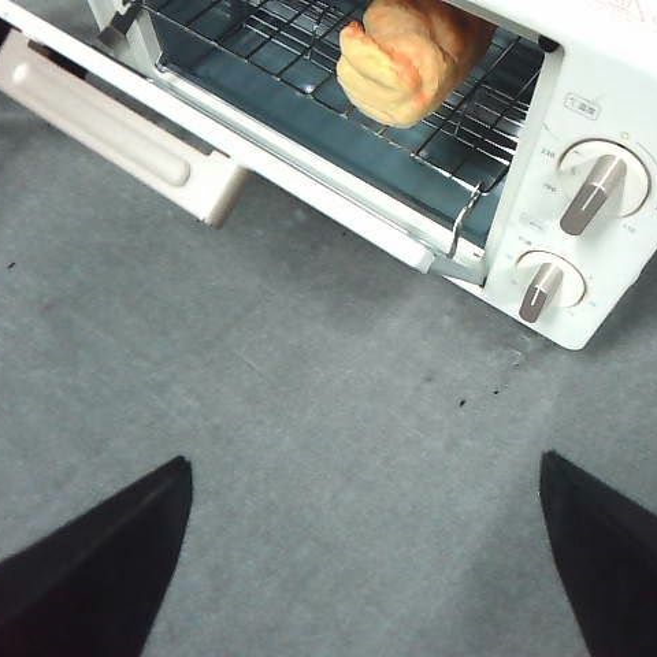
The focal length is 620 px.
Q1. If a line-scan sensor read this frame column by column starting from the right edge, which would it capture first, the oven at (x=535, y=192) or the bread at (x=414, y=48)? Answer in JSON.
A1. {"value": "the oven"}

Q2. Which should a helper touch first if told to work through the objects from left to right in this photo, the bread at (x=414, y=48) or the oven at (x=535, y=192)? Answer in JSON.
A2. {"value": "the bread"}

